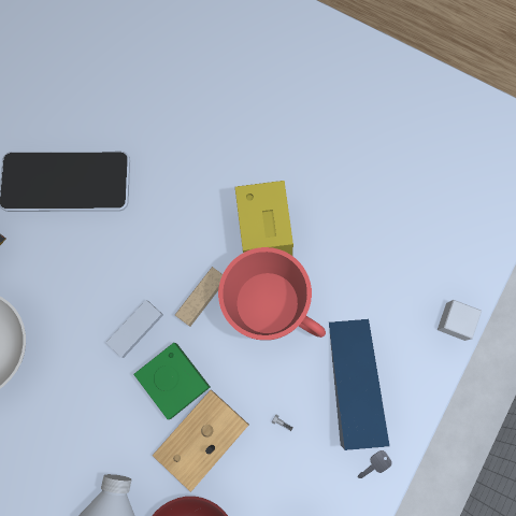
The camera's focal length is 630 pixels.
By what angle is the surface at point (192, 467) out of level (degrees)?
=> 0°
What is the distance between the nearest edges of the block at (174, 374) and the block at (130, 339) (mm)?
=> 26 mm
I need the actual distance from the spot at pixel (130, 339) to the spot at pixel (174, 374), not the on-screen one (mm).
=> 68 mm
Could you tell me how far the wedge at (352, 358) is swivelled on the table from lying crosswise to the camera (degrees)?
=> 86°
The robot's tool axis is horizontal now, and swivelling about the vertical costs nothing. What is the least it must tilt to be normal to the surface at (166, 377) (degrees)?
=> 90°
